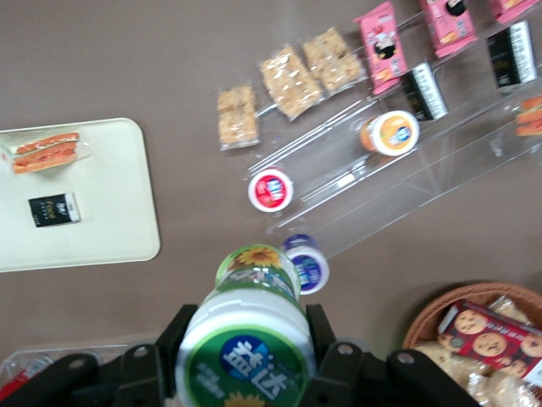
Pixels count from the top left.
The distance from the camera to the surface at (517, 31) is 0.408m.
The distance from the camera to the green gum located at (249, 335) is 0.114m.
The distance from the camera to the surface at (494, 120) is 0.560m.
